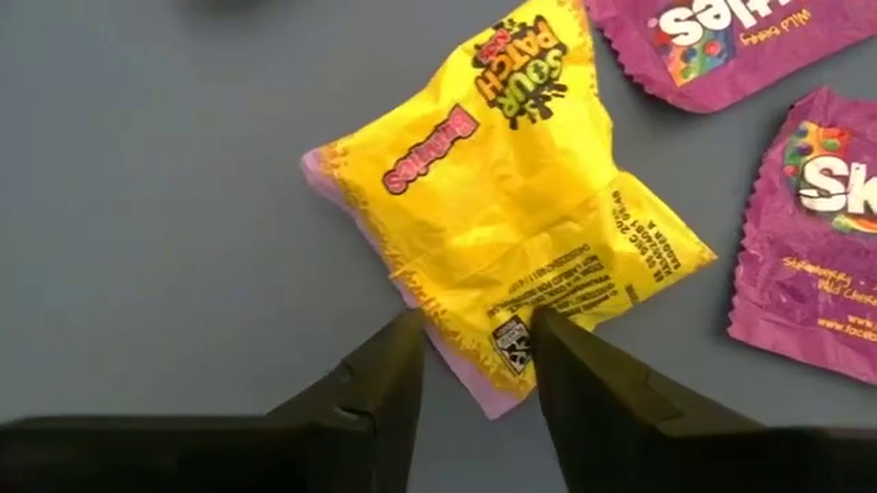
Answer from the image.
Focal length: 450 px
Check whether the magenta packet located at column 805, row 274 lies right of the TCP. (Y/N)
Y
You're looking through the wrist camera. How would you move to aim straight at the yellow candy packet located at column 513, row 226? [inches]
right: 0.2 / up: 1.0
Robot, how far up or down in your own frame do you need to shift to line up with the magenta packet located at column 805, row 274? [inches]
up: 0.4
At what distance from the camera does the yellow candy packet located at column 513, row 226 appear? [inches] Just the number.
3.9
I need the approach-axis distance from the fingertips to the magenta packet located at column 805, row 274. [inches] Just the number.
0.2
